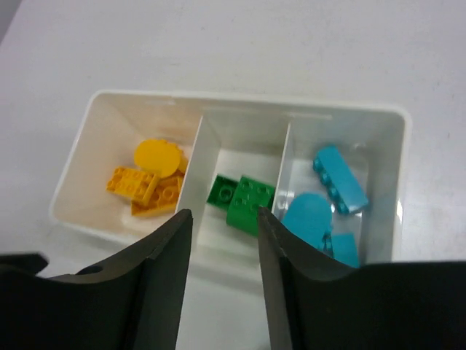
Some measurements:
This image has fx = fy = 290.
If you push the yellow lego located at (133,184) sideways from its left side, as seen from the camera, does it move away from the gripper or toward the gripper? Answer: toward the gripper
Trading the positions of the yellow lego located at (133,184) and the green brick located at (253,195), which of them, the green brick located at (253,195) or the yellow lego located at (133,184), moves to the right? Answer: the yellow lego
